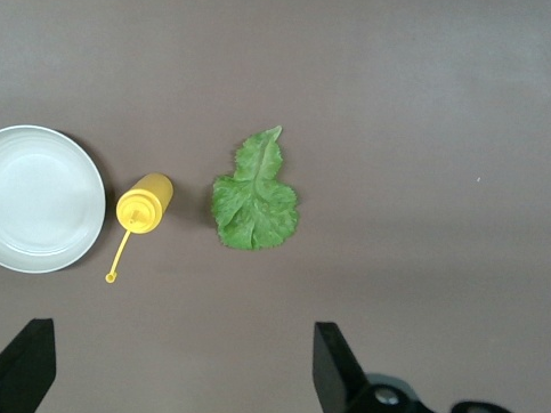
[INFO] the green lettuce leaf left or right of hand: right
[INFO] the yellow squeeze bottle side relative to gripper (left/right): left
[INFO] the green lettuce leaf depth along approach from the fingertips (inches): 16
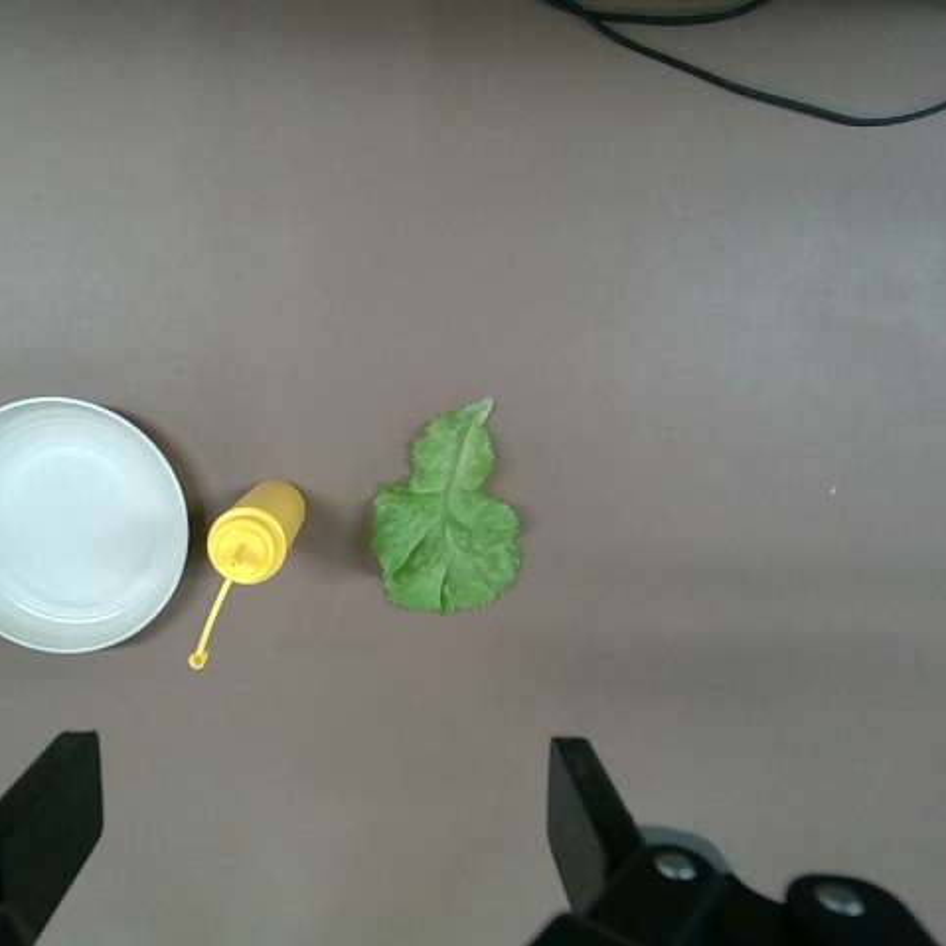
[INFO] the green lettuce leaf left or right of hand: right
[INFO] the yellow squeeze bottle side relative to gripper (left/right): left
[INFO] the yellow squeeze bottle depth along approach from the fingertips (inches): 11
